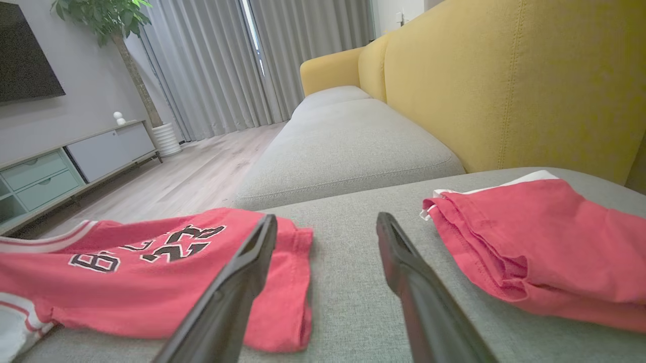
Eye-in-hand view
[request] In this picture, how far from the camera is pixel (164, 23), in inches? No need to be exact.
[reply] around 118 in
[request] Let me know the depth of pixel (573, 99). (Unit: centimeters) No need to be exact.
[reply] around 41 cm
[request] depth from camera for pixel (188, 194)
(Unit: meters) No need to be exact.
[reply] around 1.66 m
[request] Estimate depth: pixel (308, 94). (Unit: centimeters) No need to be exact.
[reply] around 262 cm
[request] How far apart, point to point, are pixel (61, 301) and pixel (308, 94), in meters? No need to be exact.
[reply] around 2.68 m
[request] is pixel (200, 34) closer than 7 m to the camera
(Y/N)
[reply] Y
